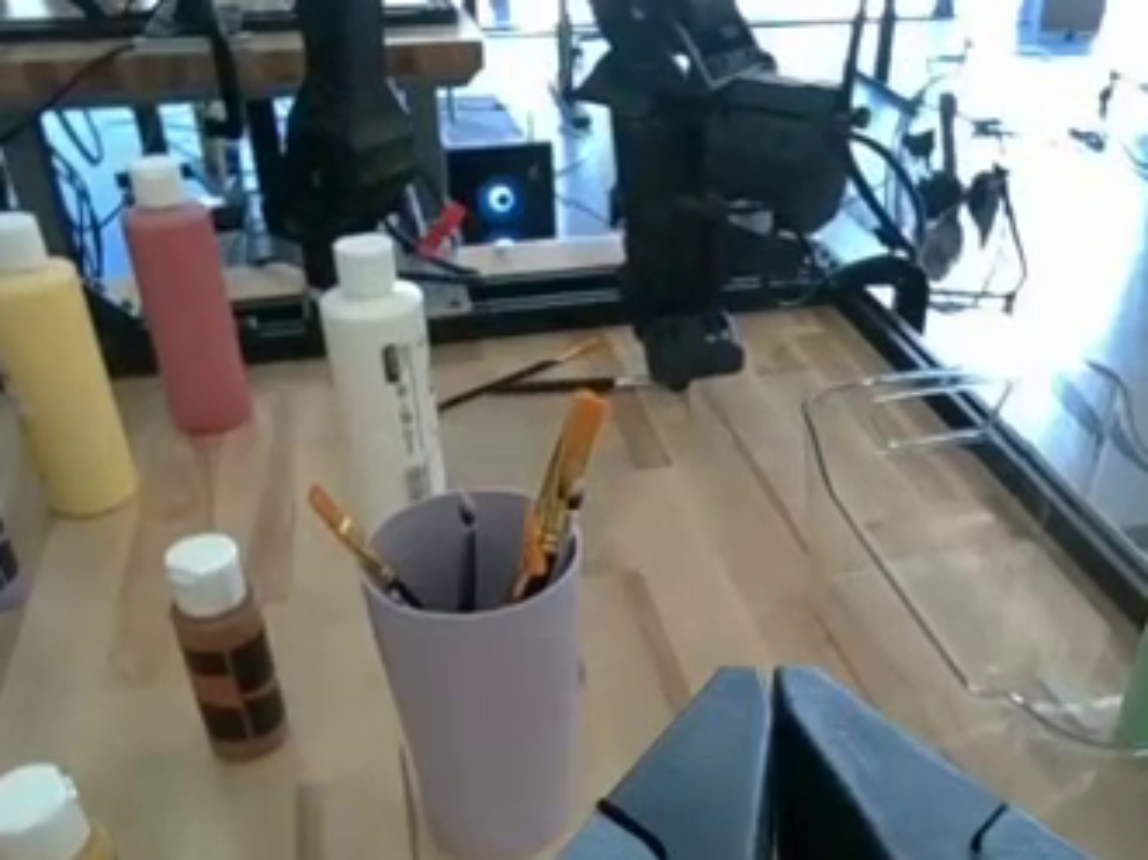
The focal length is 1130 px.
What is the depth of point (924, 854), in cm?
6.8
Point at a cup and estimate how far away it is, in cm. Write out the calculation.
Location: (476, 664)
Opposite edges: (386, 676), (577, 676)
Size in the image = 577 - 386 = 191 px
Real size ≈ 6.8 cm
Distance = focal length * real size / size in the image = 1130 * 6.8 / 191 = 40.2 cm
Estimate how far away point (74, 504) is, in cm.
62.0
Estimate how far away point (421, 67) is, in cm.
159.9
